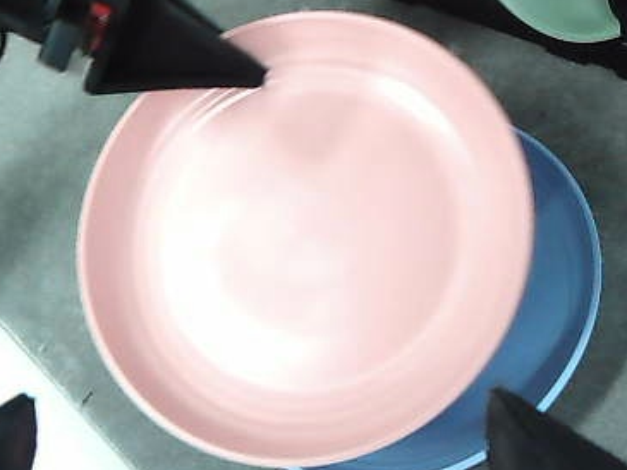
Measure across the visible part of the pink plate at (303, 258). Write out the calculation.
Actual size ≈ 19.0 cm
Opposite edges: (118, 378), (496, 105)
Size in pixels = √((496 − 118)² + (378 − 105)²) = 466 px
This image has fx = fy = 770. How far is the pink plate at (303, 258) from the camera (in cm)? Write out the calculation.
Depth = focal length × actual size ÷ size in pixels = 770 × 19.0 ÷ 466 = 31.4 cm
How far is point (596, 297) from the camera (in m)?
0.327
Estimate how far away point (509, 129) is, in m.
0.297
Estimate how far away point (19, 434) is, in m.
0.114
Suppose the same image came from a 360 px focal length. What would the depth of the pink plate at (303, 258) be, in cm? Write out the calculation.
Depth = focal length × actual size ÷ size in pixels = 360 × 19.0 ÷ 466 = 14.7 cm
